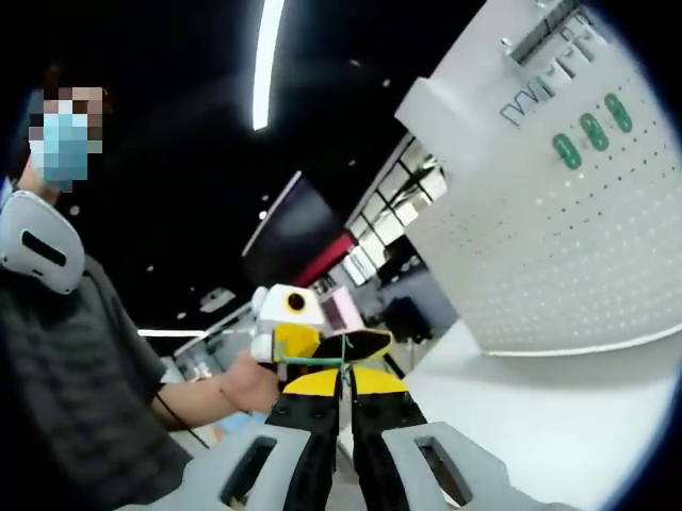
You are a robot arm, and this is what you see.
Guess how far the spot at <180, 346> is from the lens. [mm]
around 4278 millimetres
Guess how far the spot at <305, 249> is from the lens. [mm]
around 826 millimetres
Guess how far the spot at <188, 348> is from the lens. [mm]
around 4250 millimetres
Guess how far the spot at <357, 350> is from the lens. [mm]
around 202 millimetres
